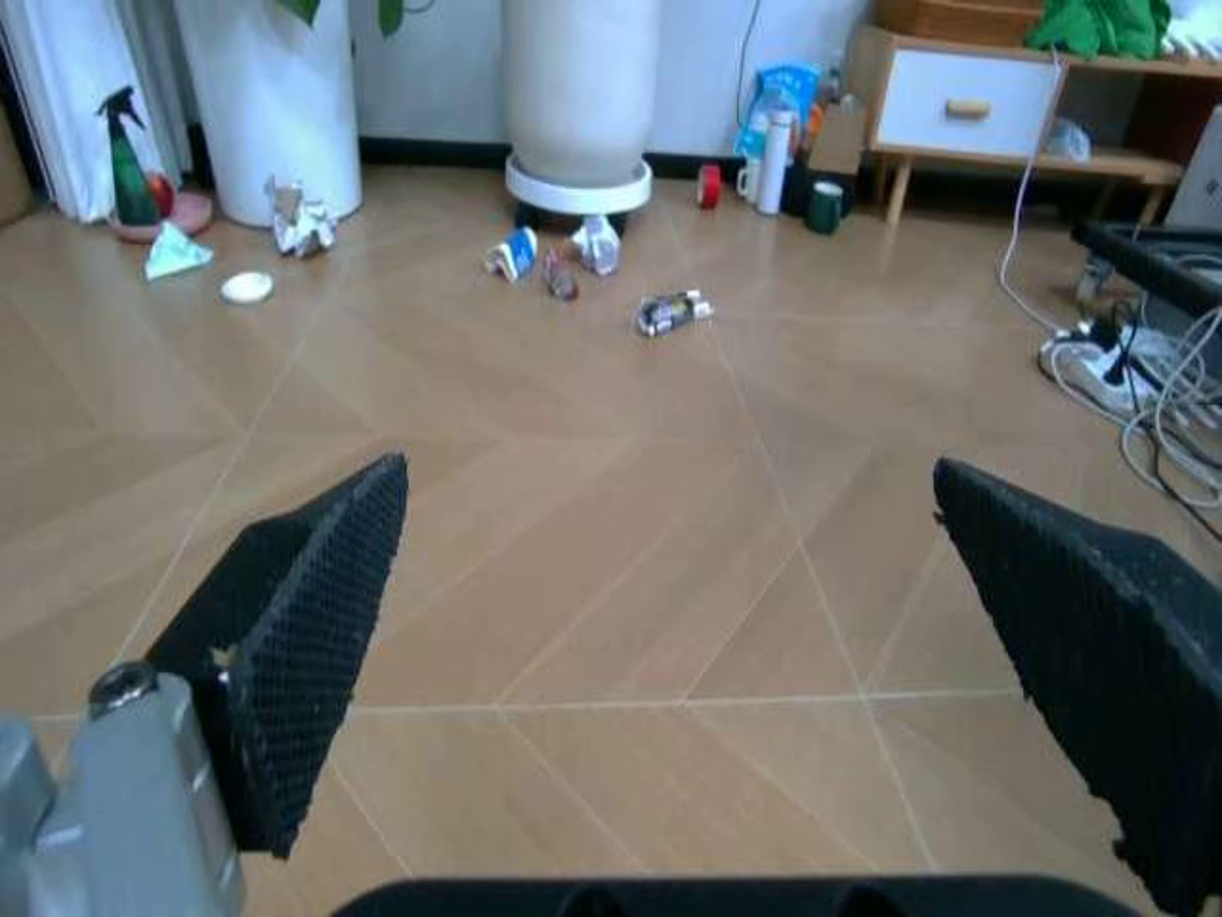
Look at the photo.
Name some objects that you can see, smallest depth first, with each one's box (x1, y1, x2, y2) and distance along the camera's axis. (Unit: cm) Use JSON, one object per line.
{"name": "white power strip", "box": [1039, 334, 1159, 418], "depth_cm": 115.9}
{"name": "white round lid", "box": [220, 271, 273, 306], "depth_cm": 119.7}
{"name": "crumpled snack wrapper", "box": [145, 222, 214, 281], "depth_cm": 125.9}
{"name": "crumpled snack wrapper", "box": [542, 246, 580, 302], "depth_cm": 128.6}
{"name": "green spray bottle", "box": [97, 86, 162, 225], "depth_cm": 132.6}
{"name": "white plant pot", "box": [176, 0, 361, 227], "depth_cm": 134.0}
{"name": "crumpled snack wrapper", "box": [265, 176, 336, 258], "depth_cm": 135.0}
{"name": "white plant pot", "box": [502, 0, 661, 187], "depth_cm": 136.1}
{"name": "crumpled snack wrapper", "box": [571, 216, 621, 277], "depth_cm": 137.0}
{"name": "wooden tv cabinet", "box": [848, 25, 1222, 225], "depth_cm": 164.5}
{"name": "dark green cup", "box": [806, 181, 844, 235], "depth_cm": 166.6}
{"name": "white bottle", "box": [756, 109, 796, 216], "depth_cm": 170.9}
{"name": "red tape roll", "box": [697, 164, 722, 210], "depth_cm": 174.3}
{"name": "blue plastic bag", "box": [733, 63, 821, 159], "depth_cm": 178.6}

